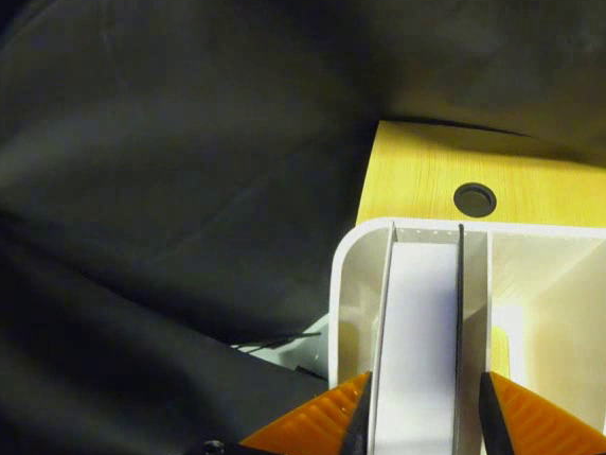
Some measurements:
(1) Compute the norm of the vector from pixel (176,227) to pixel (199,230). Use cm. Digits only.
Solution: 3.7
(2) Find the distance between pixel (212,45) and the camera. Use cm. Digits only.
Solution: 23.1
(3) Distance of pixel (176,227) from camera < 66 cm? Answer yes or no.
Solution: yes
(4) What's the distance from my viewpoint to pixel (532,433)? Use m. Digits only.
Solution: 0.074
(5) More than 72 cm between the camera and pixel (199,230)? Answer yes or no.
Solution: no
